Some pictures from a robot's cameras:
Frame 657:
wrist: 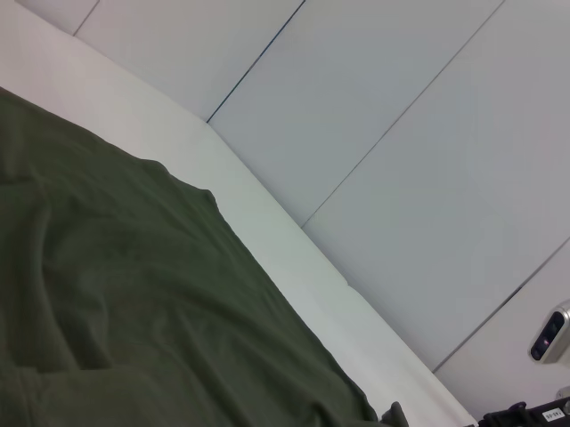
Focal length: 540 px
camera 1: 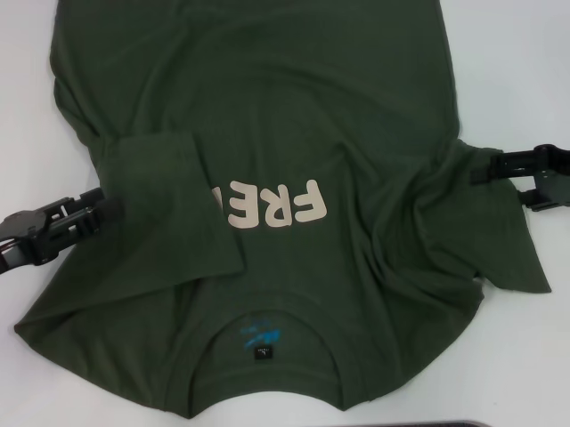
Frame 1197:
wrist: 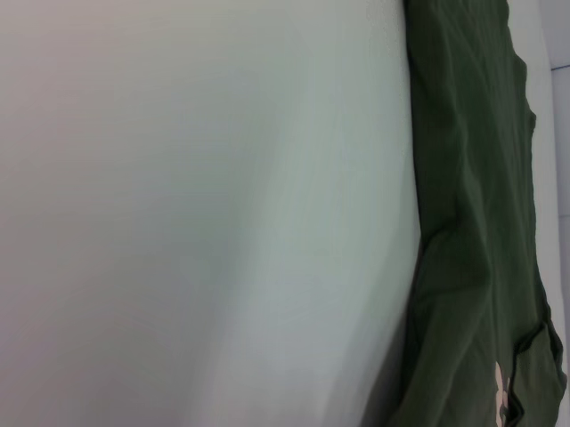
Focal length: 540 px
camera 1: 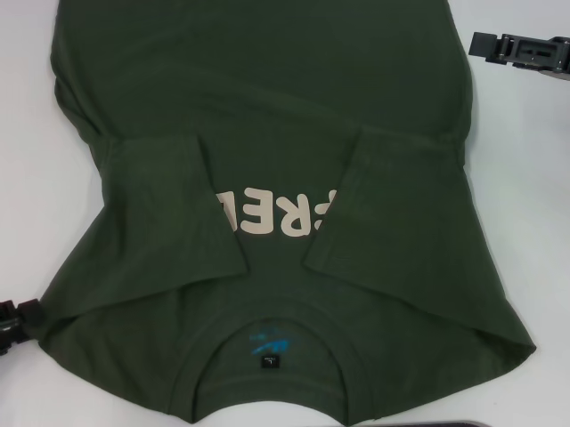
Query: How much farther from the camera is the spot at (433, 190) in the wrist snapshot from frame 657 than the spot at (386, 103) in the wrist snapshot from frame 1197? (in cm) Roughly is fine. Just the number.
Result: 73
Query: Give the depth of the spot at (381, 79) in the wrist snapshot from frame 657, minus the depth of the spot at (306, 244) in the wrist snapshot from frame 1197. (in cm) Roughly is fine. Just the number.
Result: 92
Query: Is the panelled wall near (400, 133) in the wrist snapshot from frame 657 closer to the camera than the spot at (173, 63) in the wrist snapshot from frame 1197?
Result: no
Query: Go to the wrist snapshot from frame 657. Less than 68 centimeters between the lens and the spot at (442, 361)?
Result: no
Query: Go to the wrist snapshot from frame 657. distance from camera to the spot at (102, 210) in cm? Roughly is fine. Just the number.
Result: 47
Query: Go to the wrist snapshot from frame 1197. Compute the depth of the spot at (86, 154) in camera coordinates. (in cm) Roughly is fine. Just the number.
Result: 10
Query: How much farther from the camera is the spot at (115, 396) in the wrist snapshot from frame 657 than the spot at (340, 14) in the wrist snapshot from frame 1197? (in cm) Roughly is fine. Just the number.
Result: 5
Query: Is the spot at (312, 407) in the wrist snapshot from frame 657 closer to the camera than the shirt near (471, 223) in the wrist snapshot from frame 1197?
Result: no
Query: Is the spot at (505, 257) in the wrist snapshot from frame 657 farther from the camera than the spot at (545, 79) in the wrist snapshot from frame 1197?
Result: no
